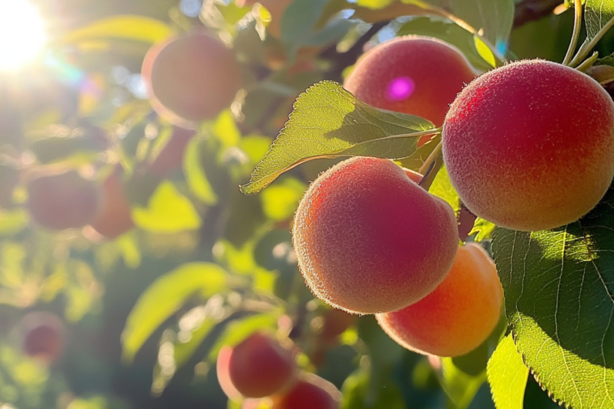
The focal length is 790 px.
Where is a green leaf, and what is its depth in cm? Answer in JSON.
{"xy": [336, 133], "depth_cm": 30.8}
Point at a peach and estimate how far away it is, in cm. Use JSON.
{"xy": [531, 145], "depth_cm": 27.0}
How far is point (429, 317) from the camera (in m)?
0.344
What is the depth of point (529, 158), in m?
0.270
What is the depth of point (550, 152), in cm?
26.9
